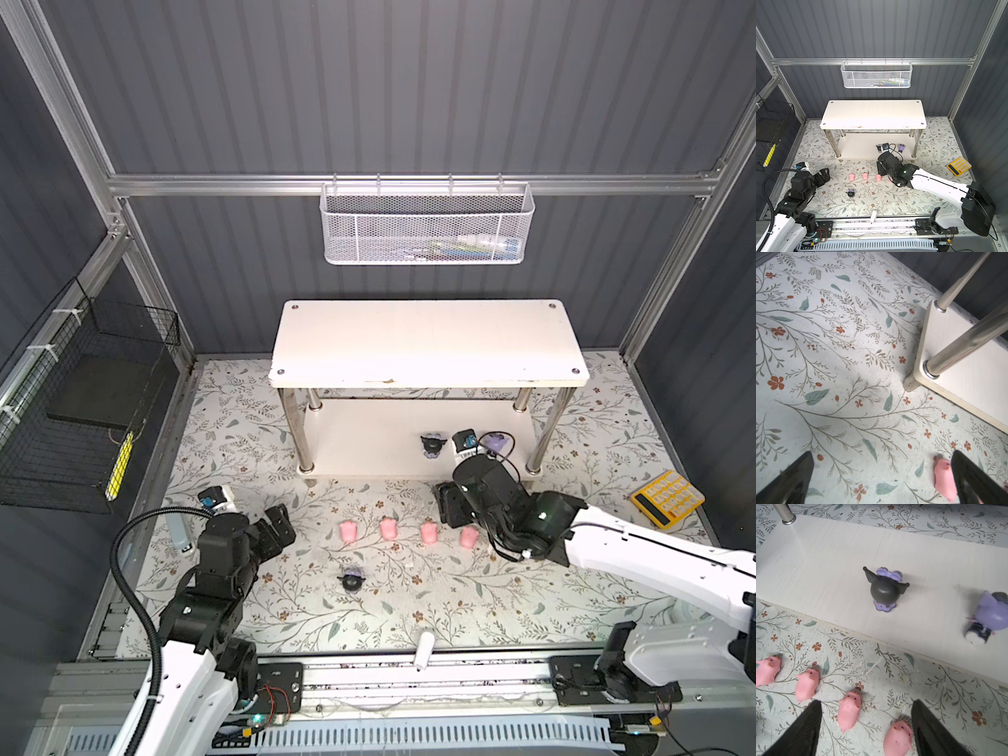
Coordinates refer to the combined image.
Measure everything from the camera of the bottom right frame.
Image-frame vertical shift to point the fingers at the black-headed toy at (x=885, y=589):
Up
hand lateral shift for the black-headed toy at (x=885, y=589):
Right by 2.3cm
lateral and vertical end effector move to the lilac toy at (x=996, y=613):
Right by 14.1cm, up by 3.1cm
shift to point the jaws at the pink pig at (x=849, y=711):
Left by 2.4cm, down by 10.4cm
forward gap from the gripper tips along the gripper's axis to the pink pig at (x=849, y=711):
6.8cm
